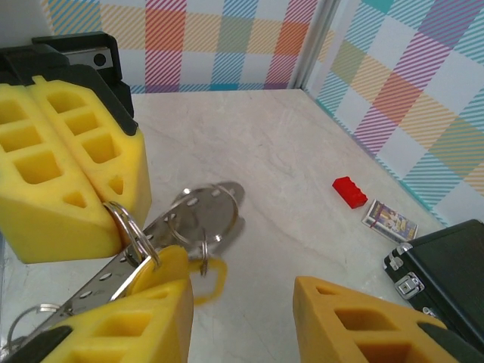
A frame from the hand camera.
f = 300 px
The gap between the jaw tips and the case at (435, 271) is about 16.7 inches.
